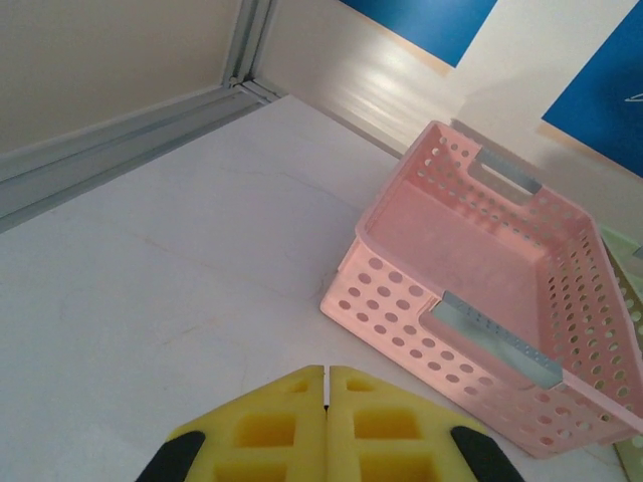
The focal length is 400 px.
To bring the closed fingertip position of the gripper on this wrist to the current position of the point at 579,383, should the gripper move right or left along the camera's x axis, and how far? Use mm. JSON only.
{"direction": "right", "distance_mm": 142}

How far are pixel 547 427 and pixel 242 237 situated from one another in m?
0.25

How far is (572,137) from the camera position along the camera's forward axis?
48.2cm

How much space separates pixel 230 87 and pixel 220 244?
35.5 centimetres

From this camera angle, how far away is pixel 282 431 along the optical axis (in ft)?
0.24

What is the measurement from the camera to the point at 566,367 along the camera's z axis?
314mm

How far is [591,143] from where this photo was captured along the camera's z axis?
18.83 inches

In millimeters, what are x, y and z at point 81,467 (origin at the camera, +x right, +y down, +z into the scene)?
(-107, 101, 173)

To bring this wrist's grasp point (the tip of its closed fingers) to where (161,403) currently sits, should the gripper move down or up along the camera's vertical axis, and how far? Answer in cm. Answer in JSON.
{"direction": "down", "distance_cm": 5.0}

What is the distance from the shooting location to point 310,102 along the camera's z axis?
1.926ft

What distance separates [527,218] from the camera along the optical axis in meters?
0.46

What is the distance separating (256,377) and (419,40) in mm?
450

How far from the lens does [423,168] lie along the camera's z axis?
47.6 centimetres

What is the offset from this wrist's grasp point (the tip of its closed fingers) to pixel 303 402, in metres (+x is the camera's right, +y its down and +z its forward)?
(-0.005, -0.005, -0.020)

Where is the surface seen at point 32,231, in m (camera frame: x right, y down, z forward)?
(-0.181, -0.006, 0.245)

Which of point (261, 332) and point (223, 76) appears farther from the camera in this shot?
point (223, 76)

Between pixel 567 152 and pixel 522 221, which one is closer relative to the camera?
pixel 522 221

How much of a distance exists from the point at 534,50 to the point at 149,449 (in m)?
0.53

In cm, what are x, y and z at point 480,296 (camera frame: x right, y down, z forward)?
(15.3, 5.4, 38.1)

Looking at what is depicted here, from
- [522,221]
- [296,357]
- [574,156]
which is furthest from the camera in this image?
[574,156]

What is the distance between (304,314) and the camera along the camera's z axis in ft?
0.93

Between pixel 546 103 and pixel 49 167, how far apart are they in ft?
1.72

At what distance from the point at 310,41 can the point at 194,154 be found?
28.2 cm

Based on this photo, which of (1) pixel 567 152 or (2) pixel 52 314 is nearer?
(2) pixel 52 314

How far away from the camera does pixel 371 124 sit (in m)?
0.57

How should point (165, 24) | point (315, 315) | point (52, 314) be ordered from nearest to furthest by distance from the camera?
point (52, 314)
point (315, 315)
point (165, 24)

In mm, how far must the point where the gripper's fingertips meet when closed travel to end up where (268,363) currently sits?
162
